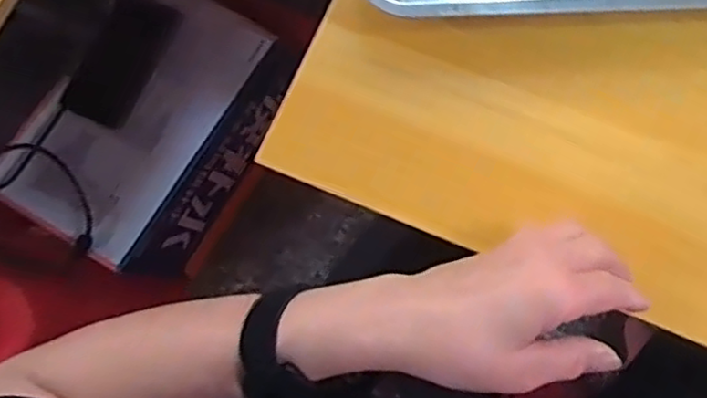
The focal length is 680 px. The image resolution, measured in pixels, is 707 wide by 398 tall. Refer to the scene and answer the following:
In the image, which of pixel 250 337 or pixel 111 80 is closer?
pixel 250 337

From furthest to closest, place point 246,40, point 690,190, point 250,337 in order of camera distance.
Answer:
point 246,40 > point 690,190 > point 250,337

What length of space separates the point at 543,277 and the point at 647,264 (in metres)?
0.14

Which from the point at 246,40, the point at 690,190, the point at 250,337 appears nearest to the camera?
the point at 250,337

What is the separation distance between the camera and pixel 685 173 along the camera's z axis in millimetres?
421

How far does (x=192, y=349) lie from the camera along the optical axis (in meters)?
0.38

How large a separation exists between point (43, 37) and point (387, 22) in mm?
735

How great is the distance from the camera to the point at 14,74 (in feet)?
3.47

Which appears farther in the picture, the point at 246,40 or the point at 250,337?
the point at 246,40

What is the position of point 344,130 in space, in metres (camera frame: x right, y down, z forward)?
(-0.003, -0.046, 0.461)

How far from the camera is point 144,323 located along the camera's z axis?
16.03 inches

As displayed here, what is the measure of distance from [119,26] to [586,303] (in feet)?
2.35

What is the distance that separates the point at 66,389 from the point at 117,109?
535mm

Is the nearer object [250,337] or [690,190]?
[250,337]

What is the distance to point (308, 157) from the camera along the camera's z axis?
0.46 m

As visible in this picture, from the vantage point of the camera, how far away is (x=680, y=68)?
16.92 inches

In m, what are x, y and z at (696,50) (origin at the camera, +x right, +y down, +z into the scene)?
(0.238, -0.103, 0.430)

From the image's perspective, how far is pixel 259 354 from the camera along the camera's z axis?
1.184 ft

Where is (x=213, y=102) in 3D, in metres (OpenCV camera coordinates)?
(-0.158, -0.117, 0.843)

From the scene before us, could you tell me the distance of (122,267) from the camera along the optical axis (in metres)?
0.83

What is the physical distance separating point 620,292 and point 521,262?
2.34 inches

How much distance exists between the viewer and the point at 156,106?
0.88 m

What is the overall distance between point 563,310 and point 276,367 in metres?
0.15
